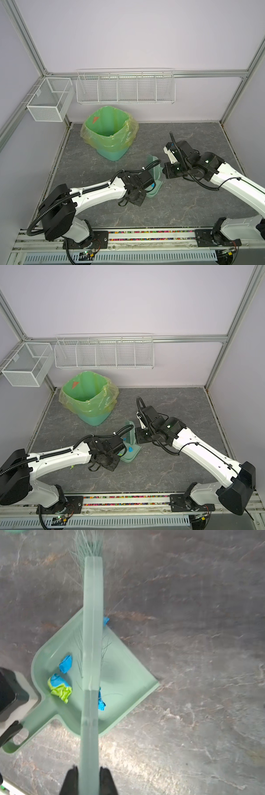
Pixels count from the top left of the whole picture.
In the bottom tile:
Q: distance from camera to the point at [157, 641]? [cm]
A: 29.0 cm.
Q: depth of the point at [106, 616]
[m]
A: 0.298 m.
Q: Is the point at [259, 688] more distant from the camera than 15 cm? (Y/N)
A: Y.
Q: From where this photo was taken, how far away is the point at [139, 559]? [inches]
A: 11.6 in.
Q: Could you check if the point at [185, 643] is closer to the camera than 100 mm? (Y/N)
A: N.
